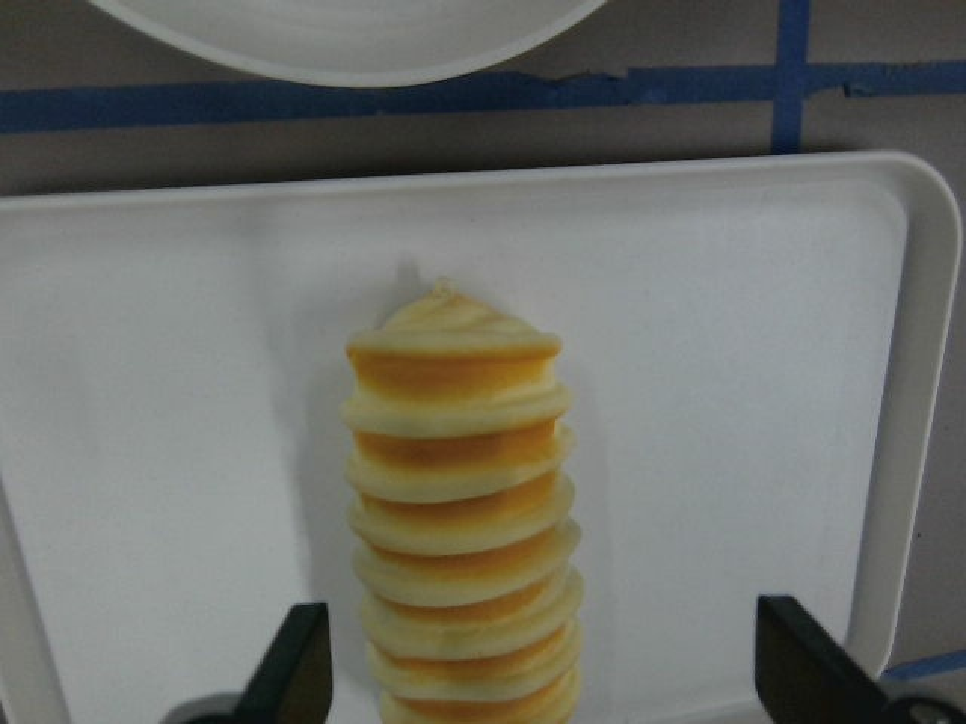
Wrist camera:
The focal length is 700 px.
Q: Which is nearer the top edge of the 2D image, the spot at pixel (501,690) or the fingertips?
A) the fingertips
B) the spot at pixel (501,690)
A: A
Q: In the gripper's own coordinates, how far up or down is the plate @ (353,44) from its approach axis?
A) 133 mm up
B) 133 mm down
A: A
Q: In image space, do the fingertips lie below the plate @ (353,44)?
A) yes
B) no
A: A
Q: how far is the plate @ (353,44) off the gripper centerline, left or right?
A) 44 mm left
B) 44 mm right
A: A
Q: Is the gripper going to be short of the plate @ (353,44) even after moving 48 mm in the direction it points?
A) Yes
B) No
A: B
